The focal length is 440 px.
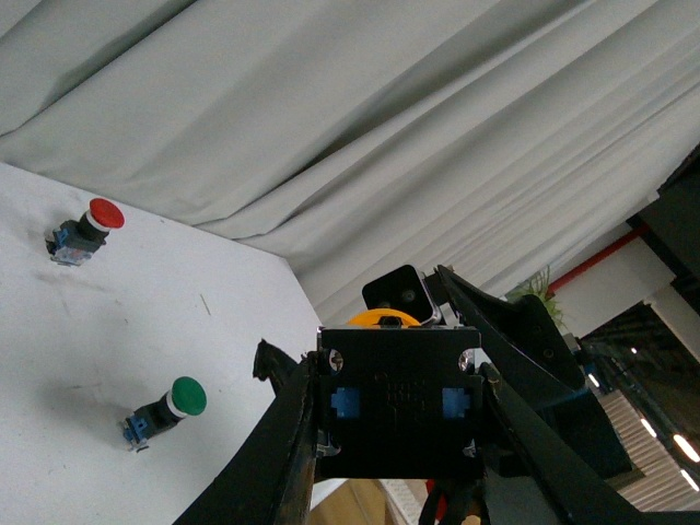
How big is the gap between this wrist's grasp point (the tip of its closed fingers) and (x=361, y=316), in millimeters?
30

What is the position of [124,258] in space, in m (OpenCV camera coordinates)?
(-0.286, -0.012, 0.547)

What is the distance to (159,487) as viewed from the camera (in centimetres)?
39.8

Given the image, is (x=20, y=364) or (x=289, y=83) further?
(x=289, y=83)

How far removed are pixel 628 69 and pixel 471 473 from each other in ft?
3.350

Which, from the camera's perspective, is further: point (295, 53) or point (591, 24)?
point (591, 24)

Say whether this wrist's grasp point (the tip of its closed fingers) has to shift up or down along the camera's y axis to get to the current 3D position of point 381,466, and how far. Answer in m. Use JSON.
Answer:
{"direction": "down", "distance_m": 0.019}

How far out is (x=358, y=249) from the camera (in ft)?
3.316

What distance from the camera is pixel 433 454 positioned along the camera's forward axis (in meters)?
0.088

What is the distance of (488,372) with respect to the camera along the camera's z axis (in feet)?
0.303

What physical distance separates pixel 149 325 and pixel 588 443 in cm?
47.7

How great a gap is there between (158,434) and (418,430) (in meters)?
0.390

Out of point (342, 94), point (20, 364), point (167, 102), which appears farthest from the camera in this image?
point (342, 94)

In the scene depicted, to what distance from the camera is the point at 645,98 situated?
1.082 metres

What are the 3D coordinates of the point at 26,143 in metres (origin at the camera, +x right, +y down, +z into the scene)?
(-0.348, -0.134, 0.463)

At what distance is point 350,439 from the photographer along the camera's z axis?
89 mm

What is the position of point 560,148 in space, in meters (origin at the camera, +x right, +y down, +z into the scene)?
(0.481, -0.276, 0.996)

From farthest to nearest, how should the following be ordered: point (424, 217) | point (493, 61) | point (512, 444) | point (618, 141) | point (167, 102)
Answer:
point (618, 141), point (424, 217), point (493, 61), point (167, 102), point (512, 444)

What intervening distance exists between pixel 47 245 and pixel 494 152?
2.618 feet

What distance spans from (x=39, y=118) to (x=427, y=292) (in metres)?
0.446

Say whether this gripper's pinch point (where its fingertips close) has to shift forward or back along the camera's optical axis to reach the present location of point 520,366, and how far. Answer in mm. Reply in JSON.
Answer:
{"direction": "forward", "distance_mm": 80}

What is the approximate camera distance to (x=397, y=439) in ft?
0.291

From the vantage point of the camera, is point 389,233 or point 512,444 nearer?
point 512,444

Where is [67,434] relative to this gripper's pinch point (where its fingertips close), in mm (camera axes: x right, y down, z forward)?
(-243, 116, 255)

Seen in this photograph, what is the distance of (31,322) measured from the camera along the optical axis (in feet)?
1.287

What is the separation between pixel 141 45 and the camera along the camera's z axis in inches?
16.04

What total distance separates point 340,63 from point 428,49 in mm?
134
